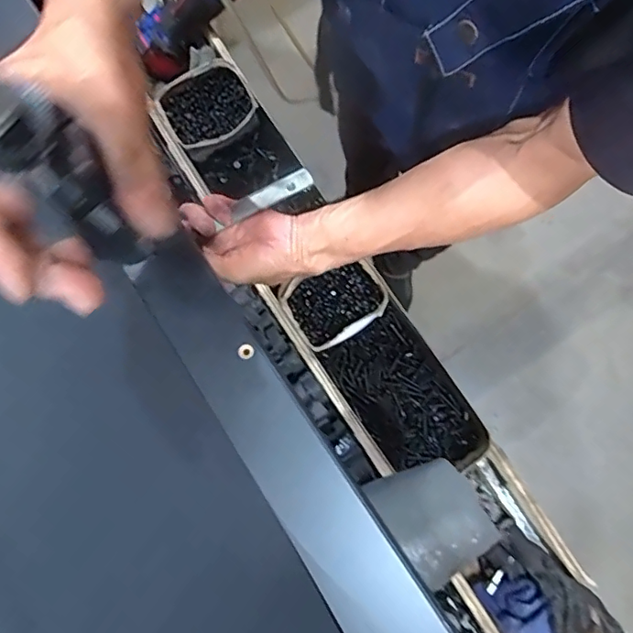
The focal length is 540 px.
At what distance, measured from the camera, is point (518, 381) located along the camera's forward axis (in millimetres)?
1302

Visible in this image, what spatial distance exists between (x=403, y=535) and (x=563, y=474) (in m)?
0.960

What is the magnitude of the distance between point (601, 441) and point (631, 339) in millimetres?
265

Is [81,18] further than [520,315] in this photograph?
No

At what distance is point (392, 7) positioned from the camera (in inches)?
17.33

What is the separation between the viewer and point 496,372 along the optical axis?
1.300 metres

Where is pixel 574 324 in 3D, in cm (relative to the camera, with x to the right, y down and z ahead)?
(64.8, 2.0, 133.0)

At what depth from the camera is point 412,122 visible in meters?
0.611

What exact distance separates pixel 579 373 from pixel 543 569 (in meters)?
0.763

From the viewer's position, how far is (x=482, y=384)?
128.9 cm

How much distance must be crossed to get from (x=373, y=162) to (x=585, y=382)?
0.753 m

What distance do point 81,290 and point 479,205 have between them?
0.306 meters

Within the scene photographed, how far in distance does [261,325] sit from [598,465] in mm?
1017

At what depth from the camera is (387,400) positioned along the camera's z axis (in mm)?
711

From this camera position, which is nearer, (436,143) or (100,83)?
(100,83)

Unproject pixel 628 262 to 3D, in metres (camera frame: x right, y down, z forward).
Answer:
(0.776, -0.134, 1.310)

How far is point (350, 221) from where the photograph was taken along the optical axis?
493 mm

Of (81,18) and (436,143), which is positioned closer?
(81,18)

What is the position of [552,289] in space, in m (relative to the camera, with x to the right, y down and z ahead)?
(0.592, -0.067, 1.329)

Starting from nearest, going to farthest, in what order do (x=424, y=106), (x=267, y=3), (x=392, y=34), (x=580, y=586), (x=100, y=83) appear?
1. (x=100, y=83)
2. (x=392, y=34)
3. (x=424, y=106)
4. (x=580, y=586)
5. (x=267, y=3)

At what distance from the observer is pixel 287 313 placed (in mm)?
688

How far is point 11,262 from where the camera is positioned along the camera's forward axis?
0.222m

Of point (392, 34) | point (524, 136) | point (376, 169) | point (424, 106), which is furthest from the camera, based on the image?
point (376, 169)
